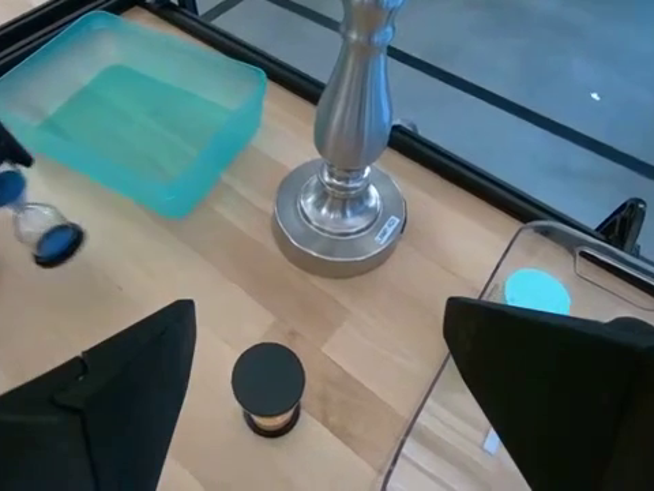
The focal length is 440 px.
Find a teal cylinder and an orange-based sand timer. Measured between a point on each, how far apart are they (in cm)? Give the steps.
Teal cylinder: pixel (537, 289), depth ≈ 30.7 cm
Orange-based sand timer: pixel (267, 389), depth ≈ 27.6 cm
Offset in the image plane ≈ 19.6 cm
Depth offset = 30.7 − 27.6 = 3.1 cm
Distance = √(offset in the image plane² + depth offset²) = √(19.6² + 3.1²) = 19.8 cm
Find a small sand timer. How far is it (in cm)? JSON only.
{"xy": [34, 216], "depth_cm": 34.9}
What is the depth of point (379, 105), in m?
0.313
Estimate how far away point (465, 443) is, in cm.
34.8
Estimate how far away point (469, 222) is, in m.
0.458
